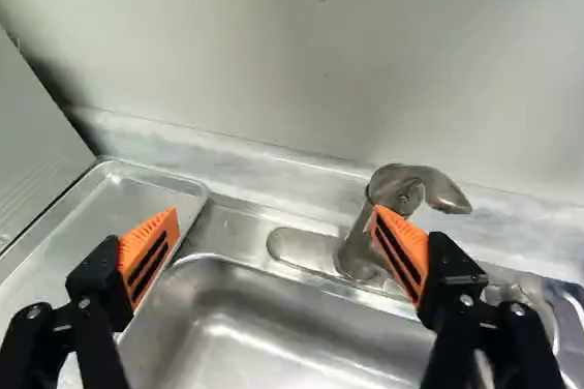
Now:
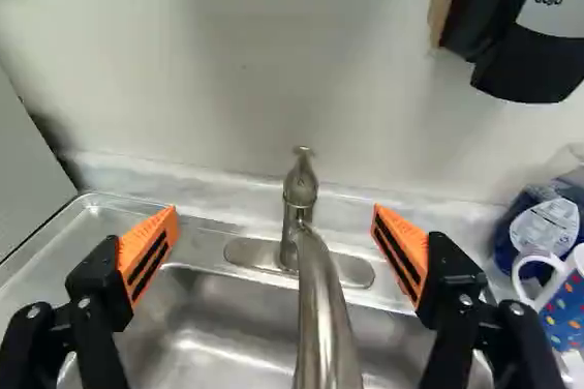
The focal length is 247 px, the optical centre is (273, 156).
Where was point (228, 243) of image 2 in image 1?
[270, 232]
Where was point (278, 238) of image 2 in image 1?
[333, 232]
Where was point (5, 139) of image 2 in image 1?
out of view
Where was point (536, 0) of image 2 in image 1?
out of view
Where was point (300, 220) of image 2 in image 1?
hidden
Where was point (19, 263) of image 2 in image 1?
[33, 241]
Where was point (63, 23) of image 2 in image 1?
out of view
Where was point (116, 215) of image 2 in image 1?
[140, 188]
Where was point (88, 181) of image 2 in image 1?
[107, 145]
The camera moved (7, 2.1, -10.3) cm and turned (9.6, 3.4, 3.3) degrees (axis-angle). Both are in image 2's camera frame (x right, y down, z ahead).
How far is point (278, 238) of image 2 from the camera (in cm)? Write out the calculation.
In image 1: (333, 232)
Lens distortion: small
Without the rotation = (333, 232) rotated by (-9.6, -3.4, -3.3) degrees = (327, 275)
Parallax in x = 327 − 278 = 49 px
Pixels from centre = 327 − 273 = 54 px
Depth = (focal length × move right − pixels from centre × move ahead) ÷ parallax = (247 × 7 − 54 × (-10.3)) ÷ 49 = (1729 − (-556.2)) ÷ 49 = 2285.2 ÷ 49 = 46.6 cm
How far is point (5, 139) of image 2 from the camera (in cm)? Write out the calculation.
In image 1: out of view, so can't triangulate
Depth ≈ 39.0 cm
